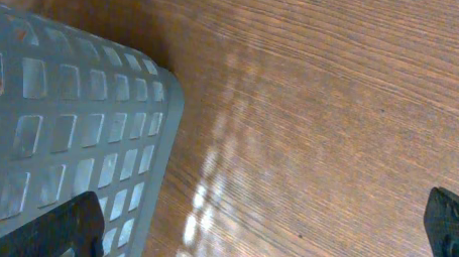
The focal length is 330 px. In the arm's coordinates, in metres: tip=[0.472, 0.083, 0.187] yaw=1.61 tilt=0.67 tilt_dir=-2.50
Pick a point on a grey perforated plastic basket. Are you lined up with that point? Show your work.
Grey perforated plastic basket: pixel (62, 102)
Where the gripper would land if lowered straight down: (360, 151)
Error right in the picture ≈ -0.154 m
Error up in the picture ≈ 0.035 m
Picture right, in the arm's axes = (cos(yaw), sin(yaw)) = (cos(1.61), sin(1.61)) = (-0.039, 0.999)
Picture up, in the arm's axes = (-sin(yaw), cos(yaw)) = (-0.999, -0.039)
Move = error right · picture right + error up · picture up = -0.154 · (-0.039, 0.999) + 0.035 · (-0.999, -0.039) = (-0.029, -0.155) m
Target = tip + move = (0.472, 0.083) + (-0.029, -0.155) = (0.443, -0.072) m
Distance to move = √((-0.029)² + (-0.155)²) = 0.158 m
Lined up (within 0.02 m)? 0.158 ≥ 0.02, so no
